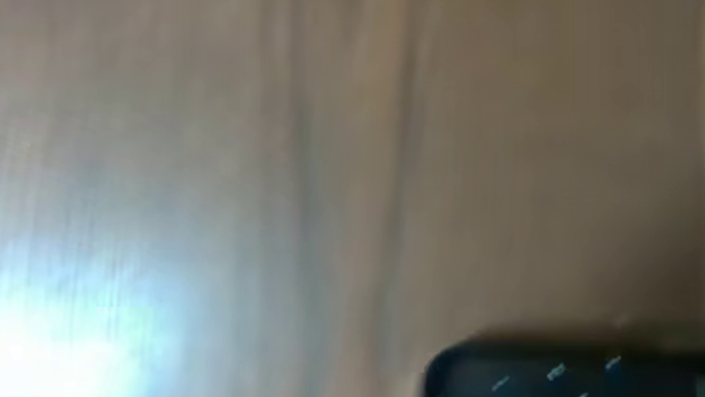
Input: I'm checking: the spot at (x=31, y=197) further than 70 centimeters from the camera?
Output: Nope.
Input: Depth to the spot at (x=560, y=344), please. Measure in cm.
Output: 37.7 centimeters.
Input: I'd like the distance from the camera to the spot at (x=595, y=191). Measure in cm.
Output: 39.1 centimeters.
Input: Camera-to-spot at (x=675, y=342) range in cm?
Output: 37.9 centimeters.
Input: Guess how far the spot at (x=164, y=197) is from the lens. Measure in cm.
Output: 38.3 centimeters.
